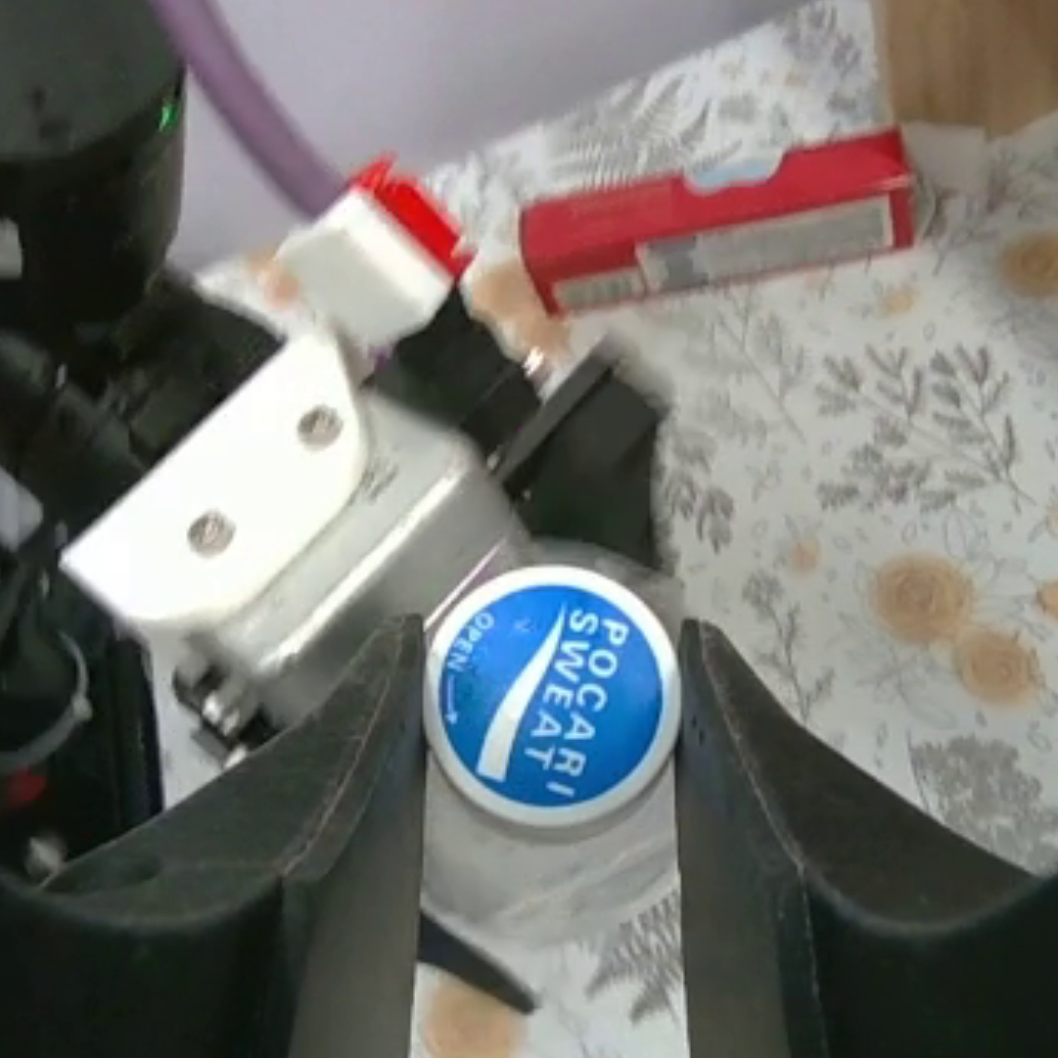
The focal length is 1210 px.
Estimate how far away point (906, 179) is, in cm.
54.3
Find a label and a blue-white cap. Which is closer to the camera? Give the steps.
Label: pixel (832, 234), depth ≈ 57.1 cm
Blue-white cap: pixel (553, 667), depth ≈ 12.2 cm
Depths: 12.2 < 57.1
Closer to the camera: blue-white cap
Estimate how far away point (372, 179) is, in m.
0.157
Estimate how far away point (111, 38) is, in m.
0.186
